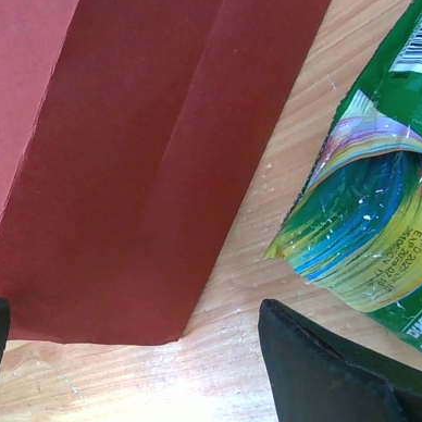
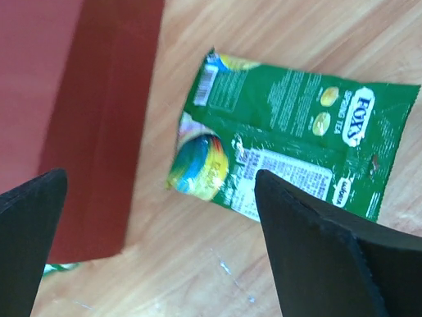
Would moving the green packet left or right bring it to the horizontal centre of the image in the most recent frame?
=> left
